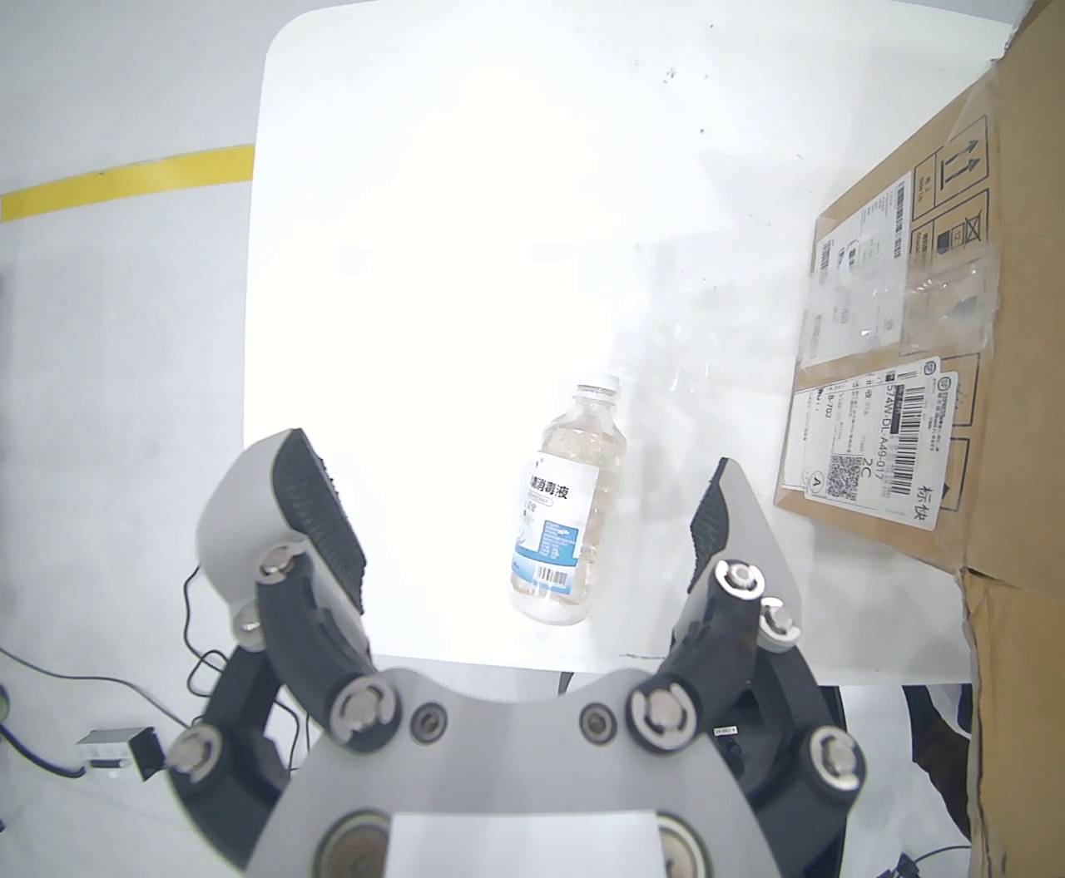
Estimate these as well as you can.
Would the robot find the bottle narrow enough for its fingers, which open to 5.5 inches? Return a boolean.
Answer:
True
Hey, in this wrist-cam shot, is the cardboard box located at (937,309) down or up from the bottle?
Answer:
Up
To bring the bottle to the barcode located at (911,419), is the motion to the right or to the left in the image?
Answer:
Right
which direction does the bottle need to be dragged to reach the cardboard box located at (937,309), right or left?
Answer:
Right
